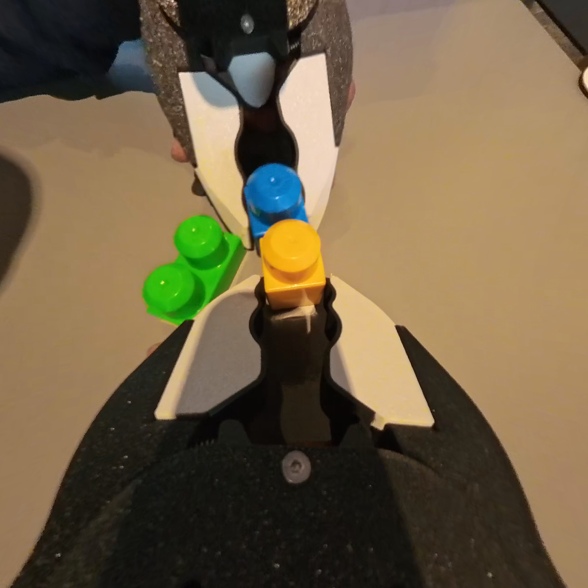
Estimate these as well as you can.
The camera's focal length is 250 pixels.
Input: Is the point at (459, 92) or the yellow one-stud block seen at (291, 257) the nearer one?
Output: the yellow one-stud block seen at (291, 257)
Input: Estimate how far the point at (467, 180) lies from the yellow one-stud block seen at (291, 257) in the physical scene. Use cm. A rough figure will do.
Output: 17 centimetres
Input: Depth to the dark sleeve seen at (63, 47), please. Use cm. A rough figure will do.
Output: 19 centimetres
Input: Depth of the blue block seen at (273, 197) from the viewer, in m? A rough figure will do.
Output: 0.12 metres
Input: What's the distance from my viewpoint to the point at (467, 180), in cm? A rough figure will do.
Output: 19 centimetres
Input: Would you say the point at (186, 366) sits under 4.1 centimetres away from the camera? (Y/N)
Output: N
